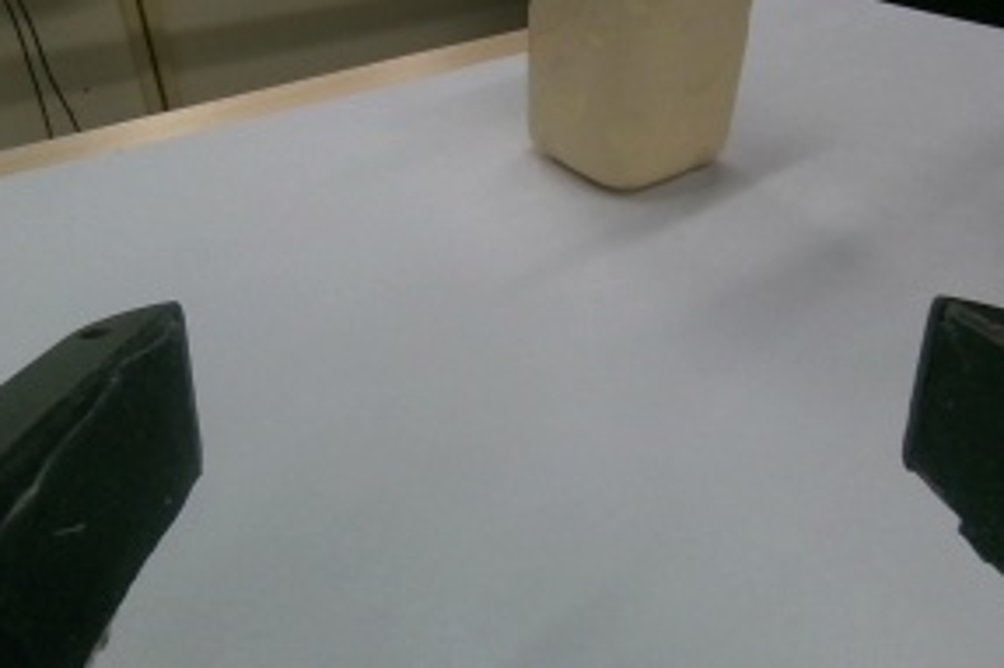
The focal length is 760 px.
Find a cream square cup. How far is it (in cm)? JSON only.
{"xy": [638, 12], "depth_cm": 30.5}
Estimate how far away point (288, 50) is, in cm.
159.4
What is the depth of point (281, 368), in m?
0.259
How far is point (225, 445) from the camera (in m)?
0.230
